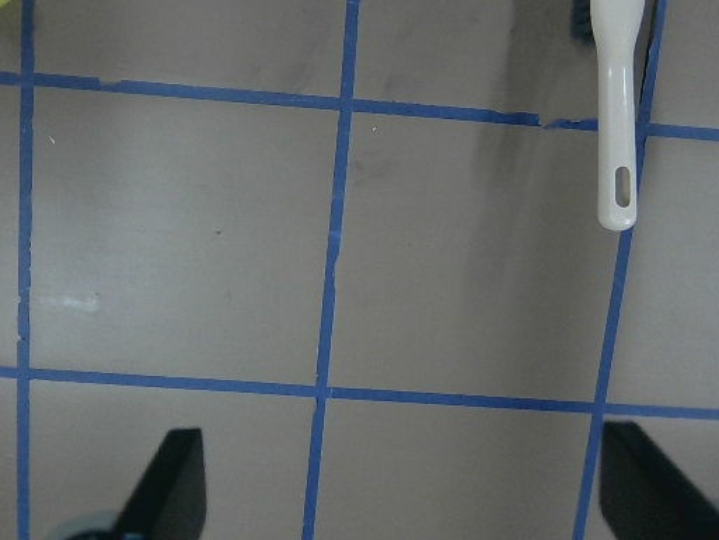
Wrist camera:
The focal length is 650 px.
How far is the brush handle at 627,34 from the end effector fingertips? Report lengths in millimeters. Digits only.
383
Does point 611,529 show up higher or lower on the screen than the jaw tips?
lower
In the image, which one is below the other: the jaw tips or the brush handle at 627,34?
the jaw tips
